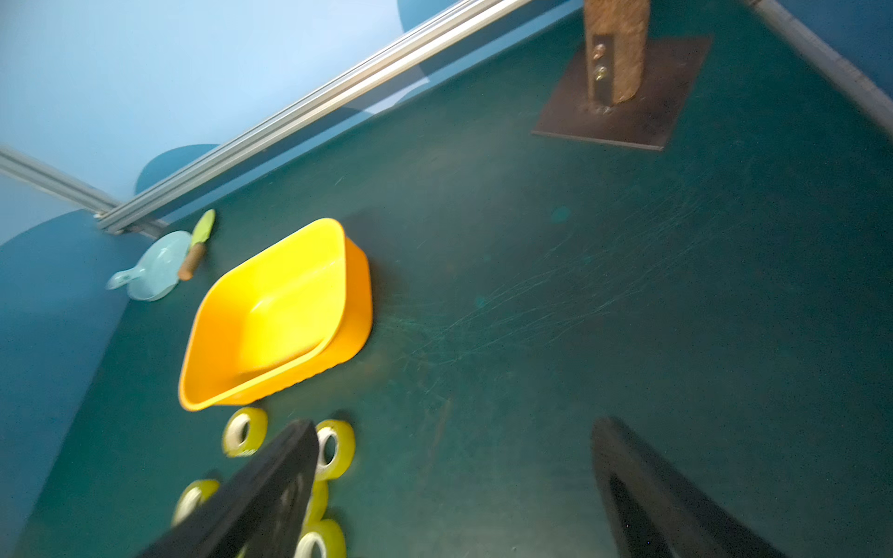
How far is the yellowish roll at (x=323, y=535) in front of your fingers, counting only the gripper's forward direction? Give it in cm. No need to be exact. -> 9 cm.
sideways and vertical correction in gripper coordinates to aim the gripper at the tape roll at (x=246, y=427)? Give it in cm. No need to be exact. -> Left 25 cm; down 25 cm.
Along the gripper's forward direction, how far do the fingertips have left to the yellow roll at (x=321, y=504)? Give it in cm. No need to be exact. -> 11 cm.
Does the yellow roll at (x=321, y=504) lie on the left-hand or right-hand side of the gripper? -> Left.
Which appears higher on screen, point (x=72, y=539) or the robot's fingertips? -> The robot's fingertips.
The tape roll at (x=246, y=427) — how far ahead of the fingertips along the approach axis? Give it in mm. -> 201 mm.
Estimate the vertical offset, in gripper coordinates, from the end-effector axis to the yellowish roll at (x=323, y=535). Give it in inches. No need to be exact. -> Down 9 in.
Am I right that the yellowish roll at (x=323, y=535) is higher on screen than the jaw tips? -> No.
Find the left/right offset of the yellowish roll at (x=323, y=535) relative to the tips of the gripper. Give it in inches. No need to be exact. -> Left 4 in.
